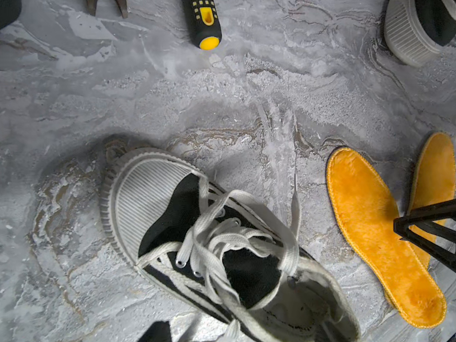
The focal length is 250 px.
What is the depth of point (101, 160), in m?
0.210
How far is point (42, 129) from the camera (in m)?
0.195
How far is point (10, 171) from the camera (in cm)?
18.8
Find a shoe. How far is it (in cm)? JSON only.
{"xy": [204, 241], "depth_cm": 17.2}
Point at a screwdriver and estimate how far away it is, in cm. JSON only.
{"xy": [199, 6], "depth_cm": 21.3}
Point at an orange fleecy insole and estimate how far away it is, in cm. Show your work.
Pixel: (361, 197)
Opposite edges: (334, 150), (425, 327)
Size in pixels = sqrt((425 - 334)^2 + (327 - 150)^2) = 199 px
Actual size ≈ 23.5 cm
Depth = focal length * actual size / size in pixels = 250 * 23.5 / 199 = 29.5 cm
